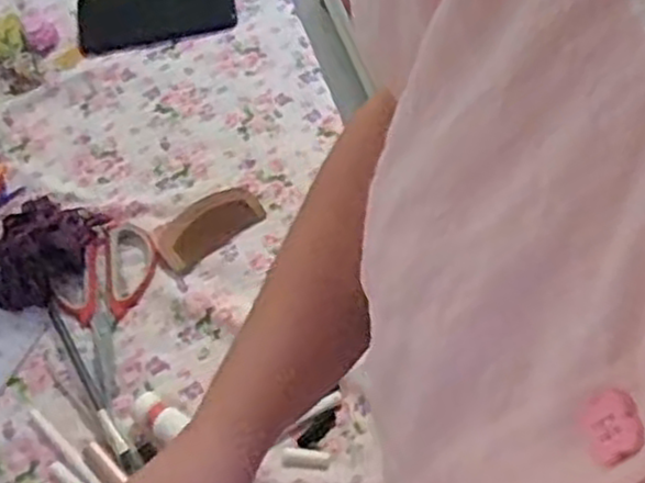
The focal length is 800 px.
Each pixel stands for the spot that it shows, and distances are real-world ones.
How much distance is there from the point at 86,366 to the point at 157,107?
25.8 centimetres

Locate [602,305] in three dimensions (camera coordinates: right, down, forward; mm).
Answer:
(69, 16, 195)

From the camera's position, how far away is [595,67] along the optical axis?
0.198m

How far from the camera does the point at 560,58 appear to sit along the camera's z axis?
20.3 centimetres

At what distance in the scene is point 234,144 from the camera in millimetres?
735

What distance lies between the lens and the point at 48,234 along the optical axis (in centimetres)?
65.9

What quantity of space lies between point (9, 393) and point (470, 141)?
1.714ft

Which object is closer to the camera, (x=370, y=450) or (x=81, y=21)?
(x=370, y=450)

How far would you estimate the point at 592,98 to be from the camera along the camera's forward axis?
199 millimetres

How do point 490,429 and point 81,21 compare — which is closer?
point 490,429

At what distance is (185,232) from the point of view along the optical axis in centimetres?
69.3

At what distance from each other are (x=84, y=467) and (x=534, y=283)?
48.1cm

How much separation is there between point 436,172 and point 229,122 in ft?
1.736

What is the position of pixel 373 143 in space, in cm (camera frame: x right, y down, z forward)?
(2.6, -5.1, 40.8)

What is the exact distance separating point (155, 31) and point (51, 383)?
35.9 centimetres

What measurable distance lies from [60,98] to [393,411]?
60.0 centimetres

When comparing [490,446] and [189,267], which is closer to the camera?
[490,446]

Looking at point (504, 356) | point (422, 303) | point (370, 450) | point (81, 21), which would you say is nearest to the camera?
point (504, 356)

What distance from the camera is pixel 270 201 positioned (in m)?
0.704

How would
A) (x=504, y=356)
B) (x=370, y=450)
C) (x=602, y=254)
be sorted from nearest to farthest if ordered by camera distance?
1. (x=602, y=254)
2. (x=504, y=356)
3. (x=370, y=450)

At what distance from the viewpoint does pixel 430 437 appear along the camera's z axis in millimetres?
251

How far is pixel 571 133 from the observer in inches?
8.01

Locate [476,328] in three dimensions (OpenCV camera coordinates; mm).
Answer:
(44, 25, 228)
